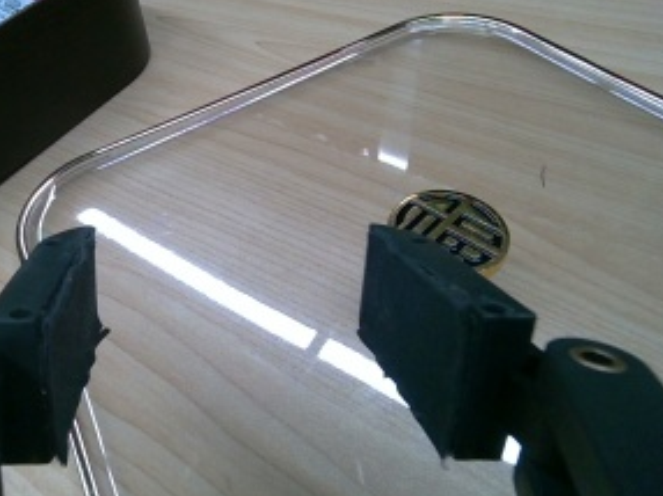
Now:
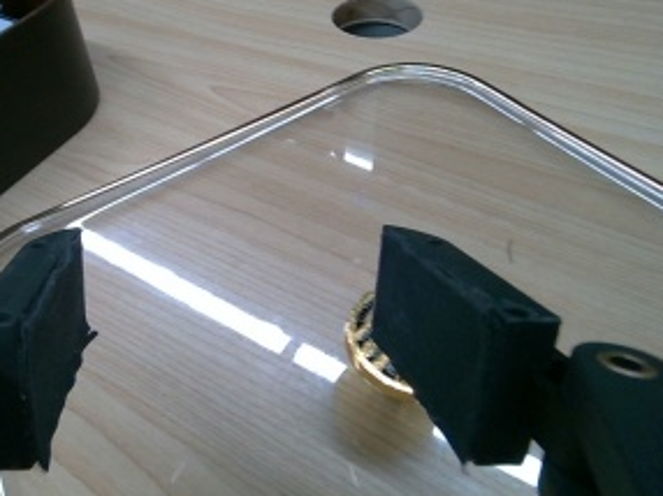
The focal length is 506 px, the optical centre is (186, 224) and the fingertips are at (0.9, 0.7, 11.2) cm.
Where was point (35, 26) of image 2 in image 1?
out of view
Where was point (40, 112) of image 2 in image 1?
[98, 60]
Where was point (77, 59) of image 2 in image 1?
[133, 12]
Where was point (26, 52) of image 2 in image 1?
[89, 1]
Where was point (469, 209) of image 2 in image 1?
[504, 142]
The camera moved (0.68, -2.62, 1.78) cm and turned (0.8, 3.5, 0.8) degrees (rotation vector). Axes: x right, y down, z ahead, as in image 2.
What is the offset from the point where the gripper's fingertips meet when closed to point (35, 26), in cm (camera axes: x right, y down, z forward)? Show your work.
Match in image 1: out of view, so can't triangulate
Depth by eye ≈ 21.3 cm
Right of the camera = (x - centre x) · depth / focal length = (35 - 186) · 21.3 / 506 = -6.4 cm
Down from the camera = (y - centre y) · depth / focal length = (26 - 224) · 21.3 / 506 = -8.3 cm
Offset = (right, down, depth) - fingertips = (-6.4, -8.3, 21.3) - (0.9, 0.7, 11.2) = (-7.3, -9.0, 10.1) cm
Would closing now pinch that exact spot? no
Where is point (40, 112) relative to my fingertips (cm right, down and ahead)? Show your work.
Match in image 1: (98, 60)
Lens distortion: small
Without the rotation = (98, 60) rotated by (-0.8, -3.5, -0.8) degrees = (64, 67)
Parallax in y = 67 - 112 = -45 px
Pixels from centre = 67 - 224 = -157 px
Depth = (focal length · move down - pixels from centre · move ahead) / parallax = (506 · (-2.62) - (-157) · 1.78) / (-45) = (-1325.72 - (-279.46)) / (-45) = -1046.26 / (-45) = 23.3 cm
Right of the camera = (x - centre x) · depth / focal length = (40 - 186) · 23.3 / 506 = -6.7 cm
Down from the camera = (y - centre y) · depth / focal length = (112 - 224) · 23.3 / 506 = -5.2 cm
Offset = (right, down, depth) - fingertips = (-6.7, -5.2, 23.3) - (0.9, 0.7, 11.2) = (-7.6, -5.9, 12.1) cm
Would closing now pinch that exact spot? no
